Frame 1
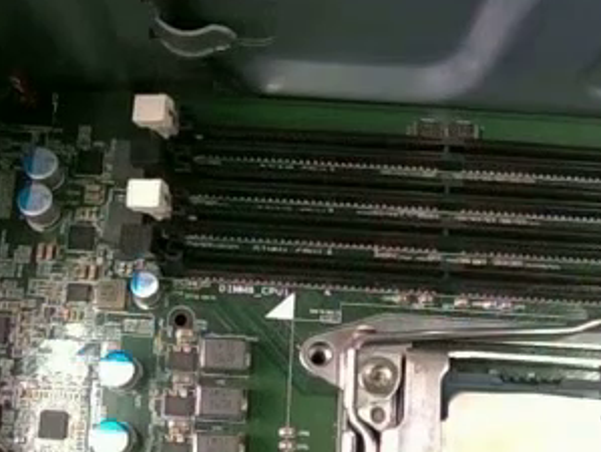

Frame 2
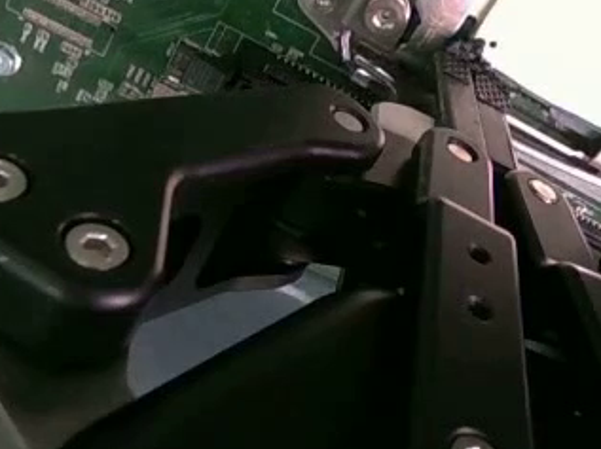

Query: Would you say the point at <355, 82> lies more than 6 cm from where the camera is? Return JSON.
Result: {"estimate": true}
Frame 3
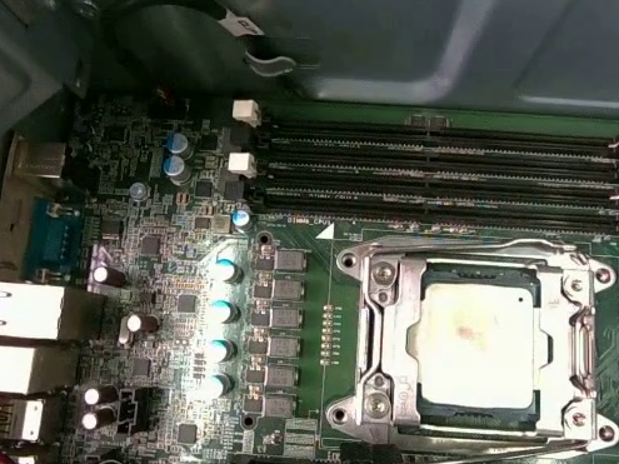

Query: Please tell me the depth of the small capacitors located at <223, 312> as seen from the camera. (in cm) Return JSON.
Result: {"estimate_cm": 17.4}
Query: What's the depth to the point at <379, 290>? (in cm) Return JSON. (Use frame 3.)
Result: {"estimate_cm": 17.7}
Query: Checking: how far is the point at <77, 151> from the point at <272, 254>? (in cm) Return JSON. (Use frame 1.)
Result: {"estimate_cm": 5.4}
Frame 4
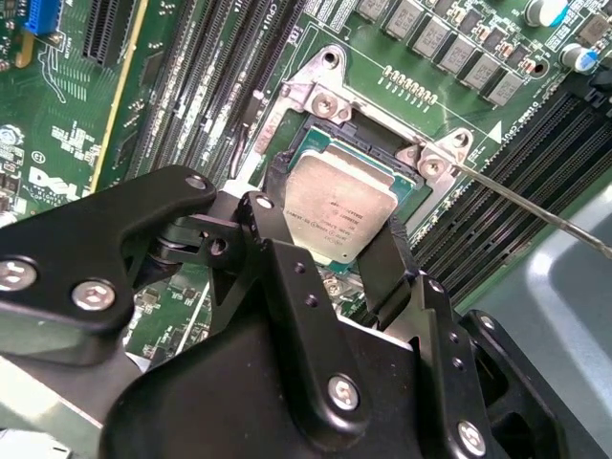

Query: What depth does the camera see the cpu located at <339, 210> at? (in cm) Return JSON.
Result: {"estimate_cm": 14.8}
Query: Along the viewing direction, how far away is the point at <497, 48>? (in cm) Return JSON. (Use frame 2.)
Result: {"estimate_cm": 14.1}
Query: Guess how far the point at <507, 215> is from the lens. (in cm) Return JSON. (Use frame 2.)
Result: {"estimate_cm": 11.8}
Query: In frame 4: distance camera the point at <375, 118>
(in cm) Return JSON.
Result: {"estimate_cm": 12.9}
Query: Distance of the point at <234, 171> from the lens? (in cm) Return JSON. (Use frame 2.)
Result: {"estimate_cm": 9.5}
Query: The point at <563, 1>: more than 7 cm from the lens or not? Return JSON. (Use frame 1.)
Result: {"estimate": true}
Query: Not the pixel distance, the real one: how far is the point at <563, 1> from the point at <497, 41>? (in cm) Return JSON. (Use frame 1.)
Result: {"estimate_cm": 1.9}
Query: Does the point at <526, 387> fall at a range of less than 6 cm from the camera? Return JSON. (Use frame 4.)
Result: {"estimate": false}
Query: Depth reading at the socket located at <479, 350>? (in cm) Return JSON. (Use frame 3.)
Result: {"estimate_cm": 16.7}
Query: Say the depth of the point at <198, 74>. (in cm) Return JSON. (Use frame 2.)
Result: {"estimate_cm": 15.4}
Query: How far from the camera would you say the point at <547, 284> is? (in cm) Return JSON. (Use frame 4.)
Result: {"estimate_cm": 15.7}
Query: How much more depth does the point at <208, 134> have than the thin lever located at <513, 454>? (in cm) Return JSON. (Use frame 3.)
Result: {"estimate_cm": 3.4}
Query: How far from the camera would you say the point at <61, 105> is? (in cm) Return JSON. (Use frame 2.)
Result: {"estimate_cm": 17.0}
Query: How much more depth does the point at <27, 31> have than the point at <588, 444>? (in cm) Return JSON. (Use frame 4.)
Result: {"estimate_cm": 2.9}
